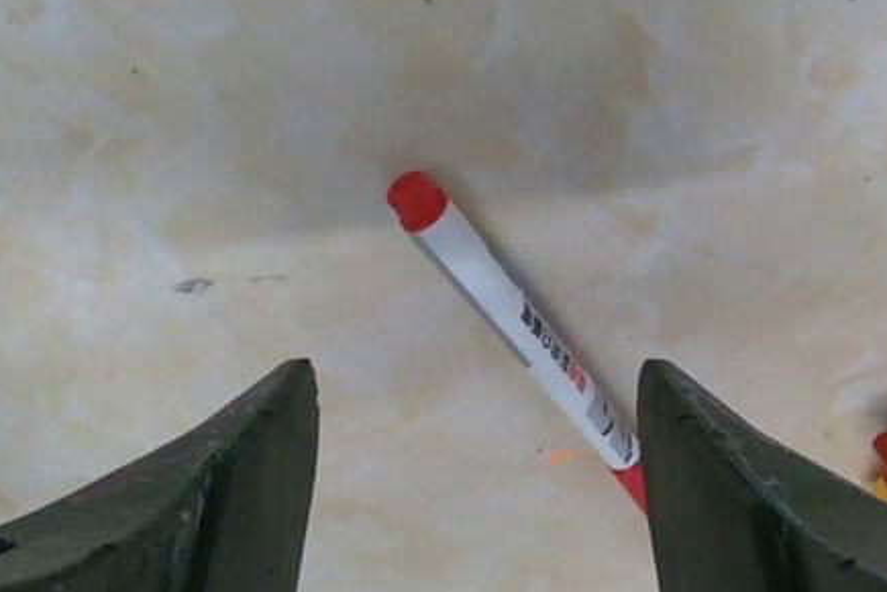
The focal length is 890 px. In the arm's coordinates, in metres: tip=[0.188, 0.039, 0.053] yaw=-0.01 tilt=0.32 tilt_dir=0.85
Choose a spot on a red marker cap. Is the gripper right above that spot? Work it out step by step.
Red marker cap: pixel (414, 192)
Where the gripper would land: (442, 257)
Offset right in the image ~ -0.005 m
Offset up in the image ~ 0.014 m
Image right, in the arm's axes = (cos(yaw), sin(yaw)) = (cos(-0.01), sin(-0.01)) = (1.000, -0.010)
Image up, in the arm's axes = (-sin(yaw), cos(yaw)) = (0.010, 1.000)
Move = offset right * image right + offset up * image up = -0.005 * (1.000, -0.010) + 0.014 * (0.010, 1.000) = (-0.005, 0.014) m
Goal = tip + move = (0.188, 0.039) + (-0.005, 0.014) = (0.183, 0.053) m
Distance to move = sqrt((-0.005)**2 + 0.014**2) = 0.015 m
Lined up (within 0.02 m)? 0.015 < 0.02, so yes
